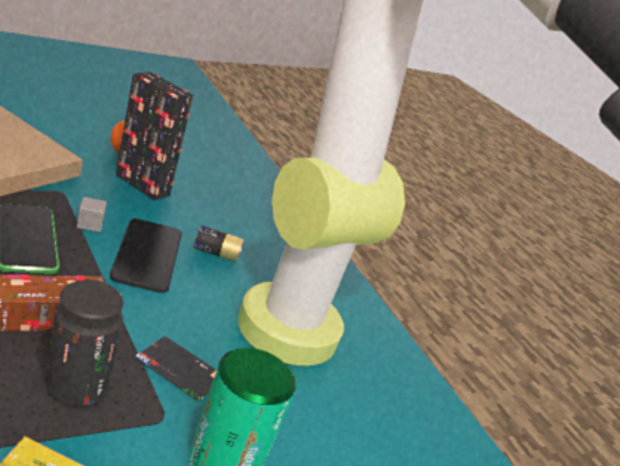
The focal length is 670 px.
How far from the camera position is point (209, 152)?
119.9 centimetres

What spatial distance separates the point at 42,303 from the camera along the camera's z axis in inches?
25.35

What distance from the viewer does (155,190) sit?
973 millimetres

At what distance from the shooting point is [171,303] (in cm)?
77.9

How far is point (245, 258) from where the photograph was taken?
921mm

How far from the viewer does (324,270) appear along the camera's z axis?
2.366 feet

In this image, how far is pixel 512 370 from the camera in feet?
8.445

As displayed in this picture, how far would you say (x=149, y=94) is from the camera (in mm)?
933
